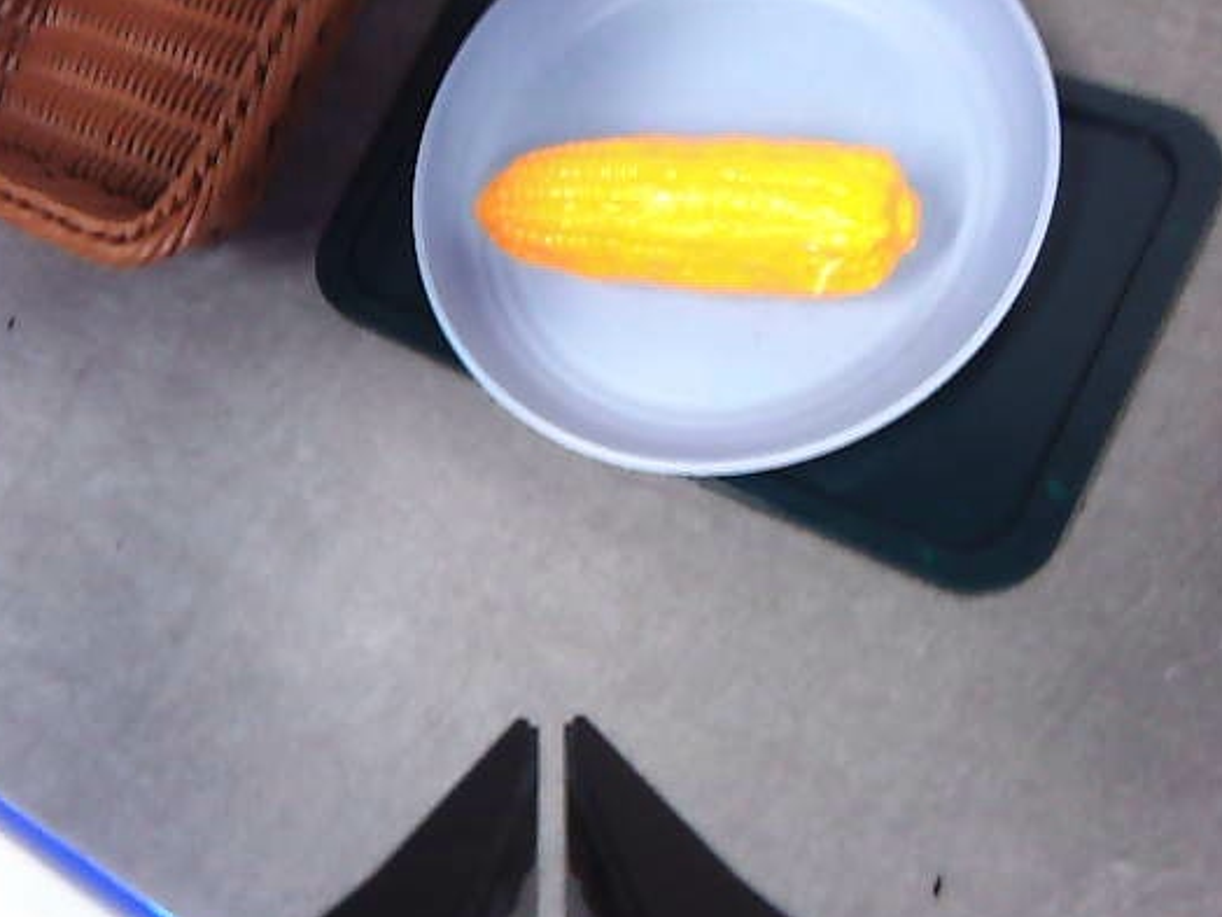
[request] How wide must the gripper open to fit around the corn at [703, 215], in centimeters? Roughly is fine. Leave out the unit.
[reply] 4
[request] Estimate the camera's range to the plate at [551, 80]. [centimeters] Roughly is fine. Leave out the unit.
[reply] 37
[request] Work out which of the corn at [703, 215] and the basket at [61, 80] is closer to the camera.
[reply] corn
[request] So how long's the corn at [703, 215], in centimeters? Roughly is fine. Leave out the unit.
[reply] 14
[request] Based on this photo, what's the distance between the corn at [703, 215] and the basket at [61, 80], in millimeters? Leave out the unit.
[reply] 286
